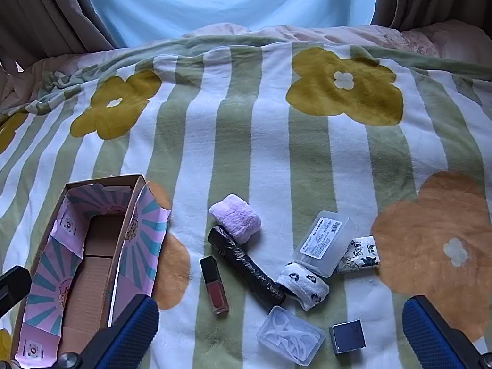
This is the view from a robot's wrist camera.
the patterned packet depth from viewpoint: 0.388 meters
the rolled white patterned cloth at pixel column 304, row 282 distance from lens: 0.367 meters
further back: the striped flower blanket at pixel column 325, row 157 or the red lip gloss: The striped flower blanket
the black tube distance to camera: 0.384 meters
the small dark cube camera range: 0.325 meters
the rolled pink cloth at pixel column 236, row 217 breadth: 0.049 meters
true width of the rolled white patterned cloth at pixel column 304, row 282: 0.041 meters
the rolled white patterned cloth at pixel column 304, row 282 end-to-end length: 0.068 meters
